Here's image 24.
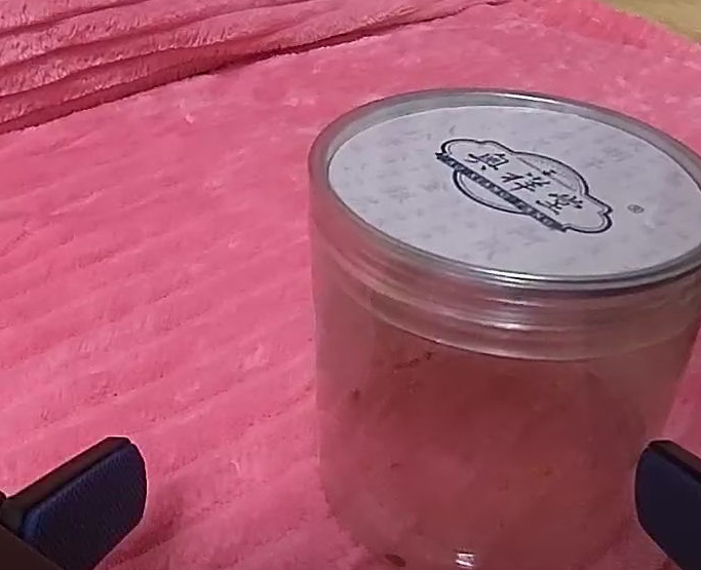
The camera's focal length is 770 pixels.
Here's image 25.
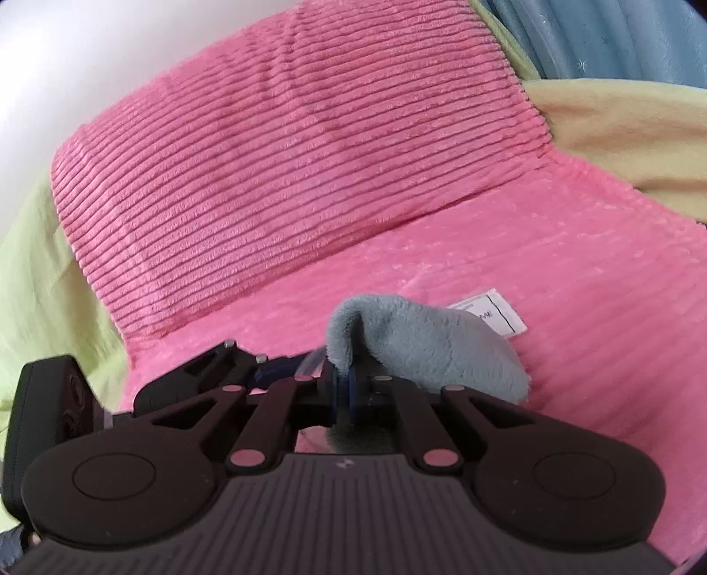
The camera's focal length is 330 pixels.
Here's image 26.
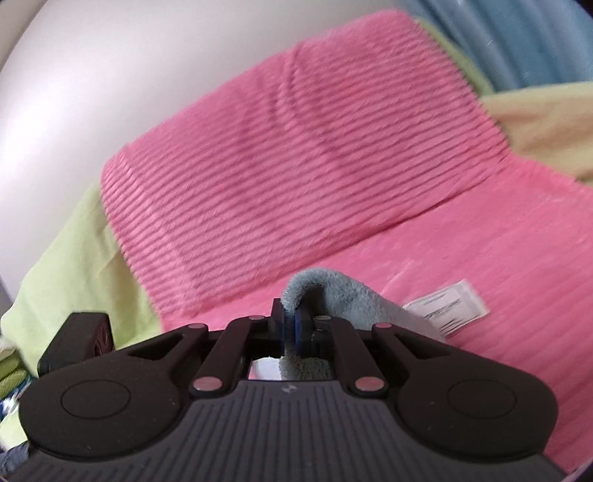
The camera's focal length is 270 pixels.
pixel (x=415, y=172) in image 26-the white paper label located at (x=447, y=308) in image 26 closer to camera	The white paper label located at (x=447, y=308) in image 26.
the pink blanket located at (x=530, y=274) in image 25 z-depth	281mm.
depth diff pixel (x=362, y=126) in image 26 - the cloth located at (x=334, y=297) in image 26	335mm.
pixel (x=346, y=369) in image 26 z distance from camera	63mm.
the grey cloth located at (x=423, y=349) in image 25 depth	119mm.
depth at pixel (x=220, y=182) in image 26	504mm.
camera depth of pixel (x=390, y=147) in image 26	459mm.
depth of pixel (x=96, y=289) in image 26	621mm.
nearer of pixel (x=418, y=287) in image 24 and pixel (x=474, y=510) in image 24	Pixel (x=418, y=287) in image 24.
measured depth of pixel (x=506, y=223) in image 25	371mm.
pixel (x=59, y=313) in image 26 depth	673mm.
